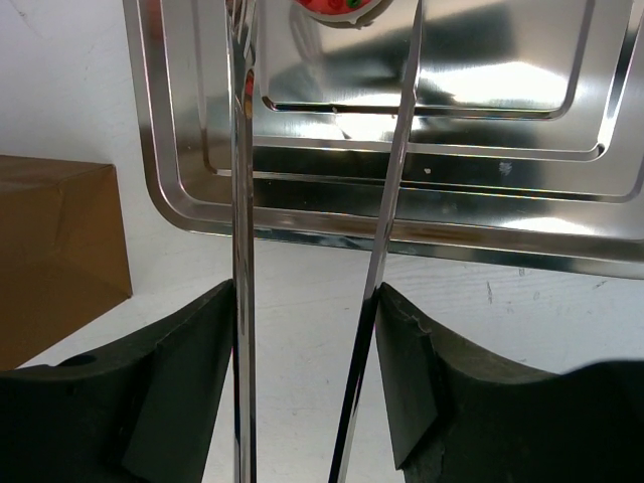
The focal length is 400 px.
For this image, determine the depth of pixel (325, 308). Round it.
Maybe 29 cm.

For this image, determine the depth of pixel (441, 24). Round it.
Maybe 21 cm.

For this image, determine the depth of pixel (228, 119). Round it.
Maybe 26 cm.

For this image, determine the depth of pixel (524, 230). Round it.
Maybe 24 cm.

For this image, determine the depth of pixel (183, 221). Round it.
Maybe 29 cm.

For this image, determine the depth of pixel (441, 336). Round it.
Maybe 9 cm.

